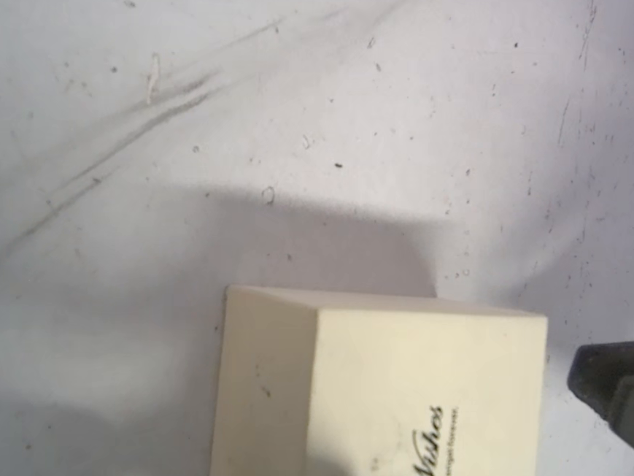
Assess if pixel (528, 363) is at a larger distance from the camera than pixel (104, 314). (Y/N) Y
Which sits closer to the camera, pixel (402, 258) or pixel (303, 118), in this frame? Closer: pixel (303, 118)
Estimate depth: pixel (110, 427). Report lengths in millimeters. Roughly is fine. 101 millimetres from the camera.
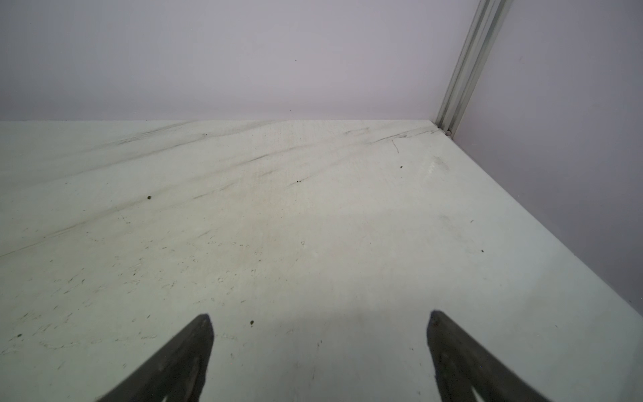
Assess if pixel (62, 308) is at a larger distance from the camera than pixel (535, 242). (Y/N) N
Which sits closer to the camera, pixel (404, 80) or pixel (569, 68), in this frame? Closer: pixel (569, 68)
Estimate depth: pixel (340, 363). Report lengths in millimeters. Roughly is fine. 145 millimetres from the camera.
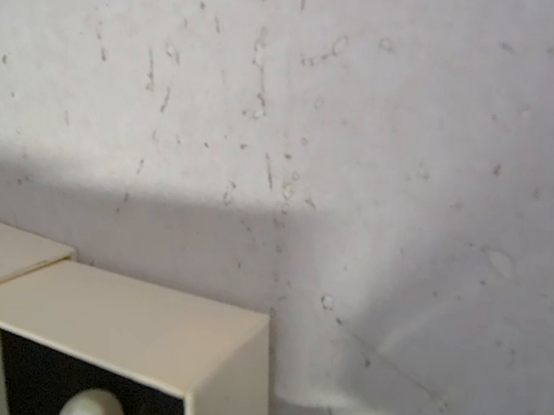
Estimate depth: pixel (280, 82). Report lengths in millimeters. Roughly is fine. 103 millimetres from the camera.
